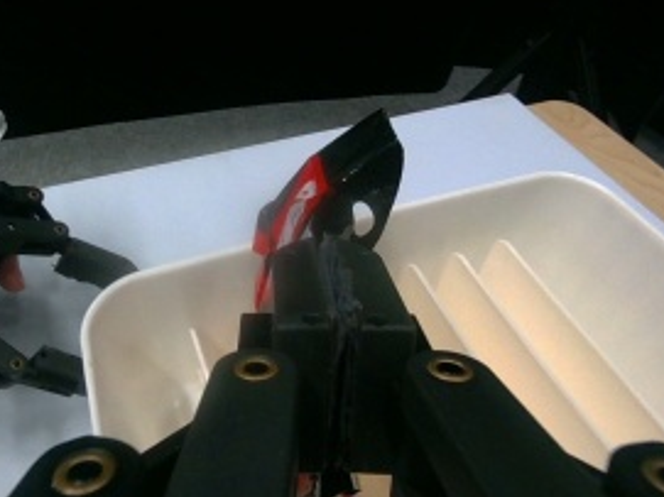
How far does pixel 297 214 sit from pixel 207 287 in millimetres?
94

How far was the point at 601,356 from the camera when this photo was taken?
0.230 m

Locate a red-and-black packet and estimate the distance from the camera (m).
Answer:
(332, 182), 0.131 m

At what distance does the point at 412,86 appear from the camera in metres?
1.474

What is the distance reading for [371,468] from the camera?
0.085 metres

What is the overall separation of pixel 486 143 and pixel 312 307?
373mm

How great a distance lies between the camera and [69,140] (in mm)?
1148

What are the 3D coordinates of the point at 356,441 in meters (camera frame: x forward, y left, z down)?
(0.083, -0.004, 0.030)

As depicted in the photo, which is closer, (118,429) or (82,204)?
(118,429)

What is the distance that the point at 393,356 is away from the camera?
81 millimetres

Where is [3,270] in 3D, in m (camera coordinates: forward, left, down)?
(0.250, 0.166, 0.011)

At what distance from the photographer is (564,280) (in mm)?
280

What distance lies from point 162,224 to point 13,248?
0.108 metres

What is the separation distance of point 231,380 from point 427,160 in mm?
357

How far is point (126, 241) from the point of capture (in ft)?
1.059

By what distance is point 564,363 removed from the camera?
246mm

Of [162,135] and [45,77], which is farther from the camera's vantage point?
[162,135]

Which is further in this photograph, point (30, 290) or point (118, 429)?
point (30, 290)
